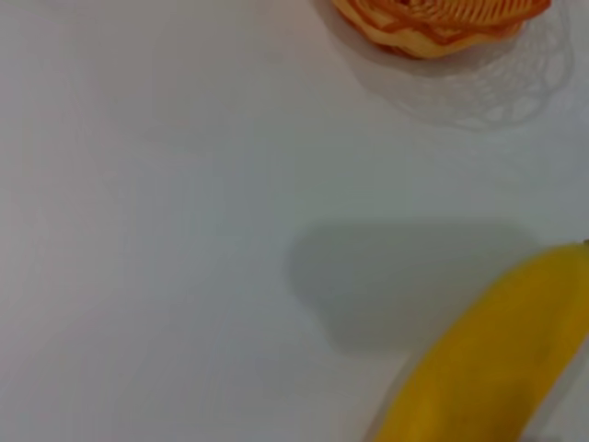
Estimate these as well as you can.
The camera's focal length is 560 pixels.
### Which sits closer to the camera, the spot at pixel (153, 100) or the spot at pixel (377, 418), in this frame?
the spot at pixel (377, 418)

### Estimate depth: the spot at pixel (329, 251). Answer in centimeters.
22.3 centimeters

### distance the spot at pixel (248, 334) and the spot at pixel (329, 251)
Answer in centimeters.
4.6 centimeters

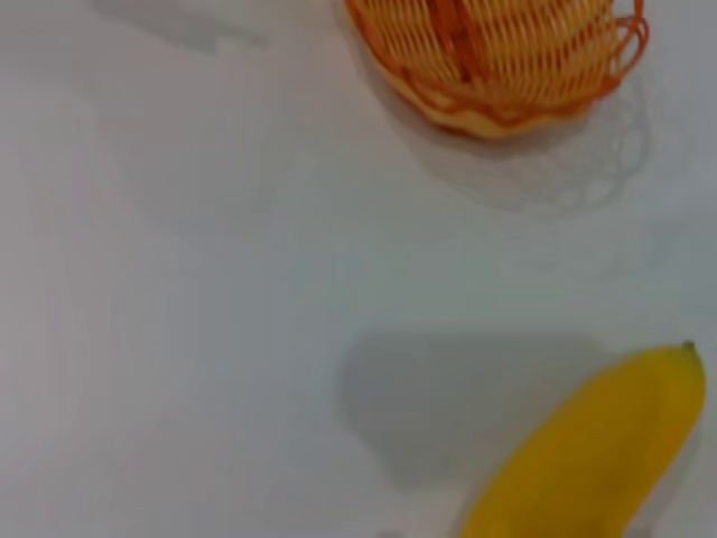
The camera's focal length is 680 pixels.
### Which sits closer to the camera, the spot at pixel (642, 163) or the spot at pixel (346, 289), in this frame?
the spot at pixel (346, 289)

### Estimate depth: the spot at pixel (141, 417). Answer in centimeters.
22.4 centimeters

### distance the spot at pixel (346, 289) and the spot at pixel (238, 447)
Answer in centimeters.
6.8 centimeters

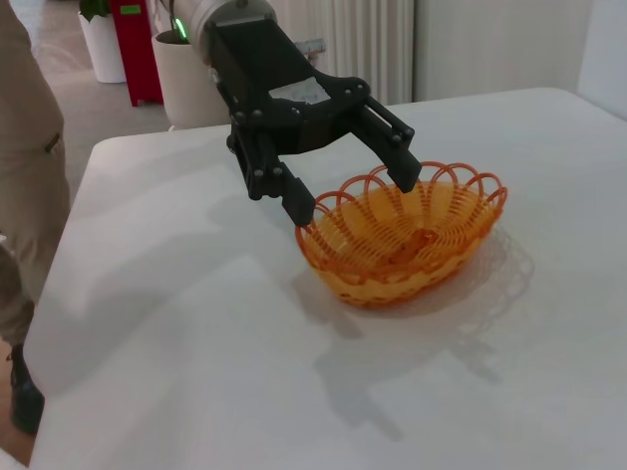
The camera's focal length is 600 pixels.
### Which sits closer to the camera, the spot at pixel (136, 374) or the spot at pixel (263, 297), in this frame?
the spot at pixel (136, 374)

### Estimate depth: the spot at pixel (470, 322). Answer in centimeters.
39.1 centimeters

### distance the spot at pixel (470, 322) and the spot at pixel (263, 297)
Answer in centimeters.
14.3 centimeters

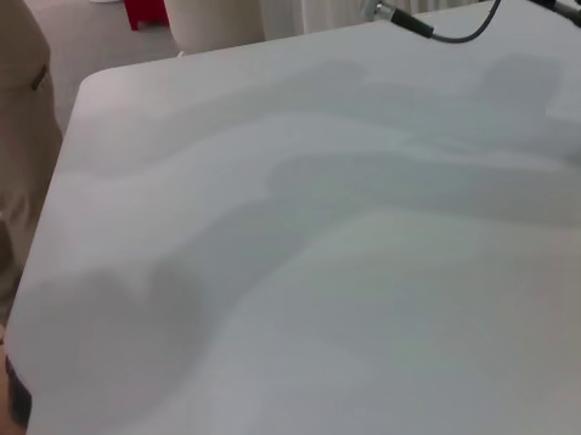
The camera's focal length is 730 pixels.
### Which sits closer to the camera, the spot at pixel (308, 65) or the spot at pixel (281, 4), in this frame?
the spot at pixel (308, 65)

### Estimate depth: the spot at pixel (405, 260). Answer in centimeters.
39.8 centimeters

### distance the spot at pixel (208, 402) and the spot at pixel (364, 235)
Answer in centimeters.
14.1 centimeters

